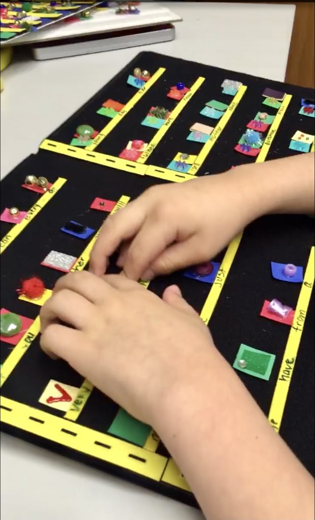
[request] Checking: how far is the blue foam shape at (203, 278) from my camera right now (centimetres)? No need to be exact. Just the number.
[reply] 52
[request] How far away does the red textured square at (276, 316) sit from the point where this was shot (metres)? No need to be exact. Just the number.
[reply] 0.49
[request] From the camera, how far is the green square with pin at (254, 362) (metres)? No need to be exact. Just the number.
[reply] 0.47
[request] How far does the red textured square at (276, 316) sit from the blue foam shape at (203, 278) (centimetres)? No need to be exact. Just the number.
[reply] 6
